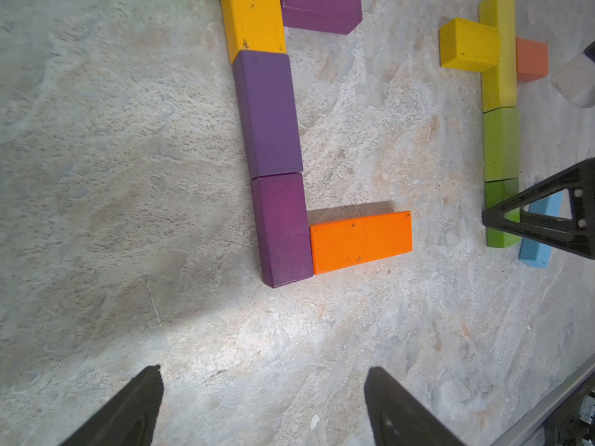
the purple block at column 276, row 192 - width	30 millimetres
camera-to-purple block at column 276, row 192 distance	137 millimetres
grip width for the orange block at column 348, row 242	28 millimetres
real length of the purple block at column 276, row 192	57 millimetres
farther of the orange block at column 348, row 242 and the yellow block at column 251, row 17	The orange block
